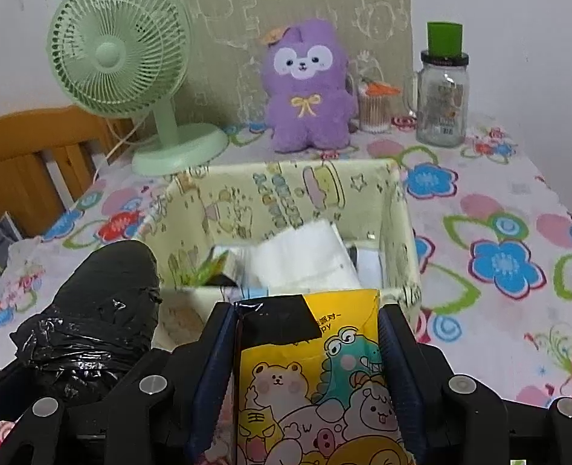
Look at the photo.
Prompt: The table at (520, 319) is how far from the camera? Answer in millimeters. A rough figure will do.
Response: 261

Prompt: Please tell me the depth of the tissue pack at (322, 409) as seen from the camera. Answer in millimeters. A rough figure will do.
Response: 89

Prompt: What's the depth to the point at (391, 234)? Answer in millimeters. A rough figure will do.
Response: 262

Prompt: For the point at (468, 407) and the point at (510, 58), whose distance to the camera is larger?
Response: point at (510, 58)

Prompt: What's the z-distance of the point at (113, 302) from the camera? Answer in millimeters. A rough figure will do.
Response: 128

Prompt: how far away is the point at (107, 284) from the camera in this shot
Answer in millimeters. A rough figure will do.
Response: 133

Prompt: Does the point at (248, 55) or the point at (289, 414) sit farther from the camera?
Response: point at (248, 55)

